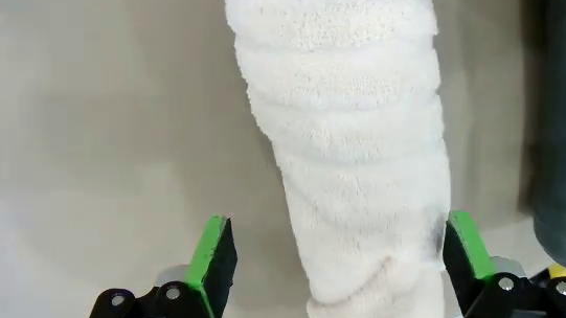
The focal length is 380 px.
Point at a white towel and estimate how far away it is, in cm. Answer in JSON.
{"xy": [329, 9], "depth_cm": 10.5}
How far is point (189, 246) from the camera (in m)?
0.190
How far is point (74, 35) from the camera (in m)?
0.142
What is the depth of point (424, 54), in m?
0.121
